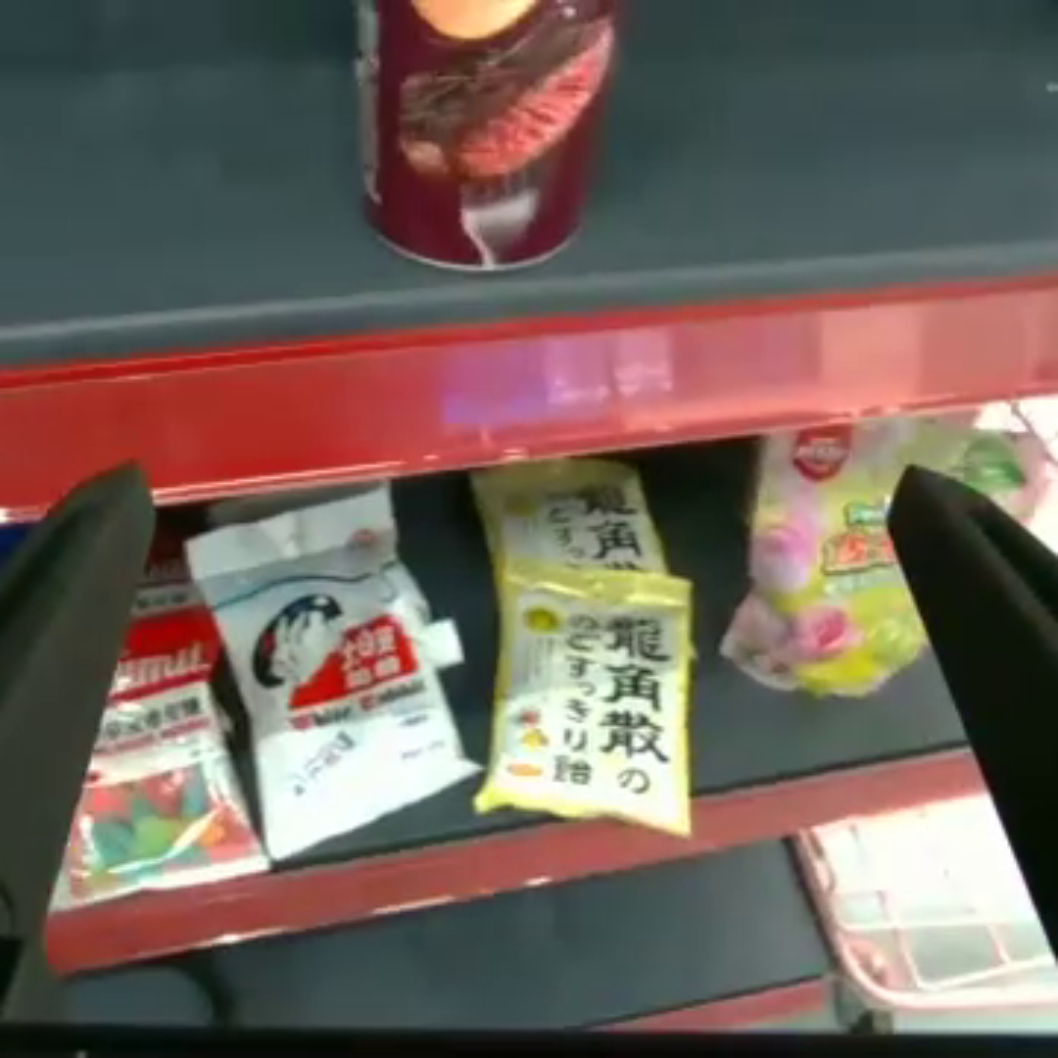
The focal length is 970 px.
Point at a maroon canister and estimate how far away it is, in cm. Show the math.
Position in the image: (492, 121)
Edges: (365, 135), (592, 135)
Apparent size = 592 - 365 = 227 px
True size: about 6.0 cm
Depth = focal length * true size / apparent size = 970 * 6.0 / 227 = 25.6 cm
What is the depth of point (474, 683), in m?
0.65
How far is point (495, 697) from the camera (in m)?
0.64
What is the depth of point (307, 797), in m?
0.59
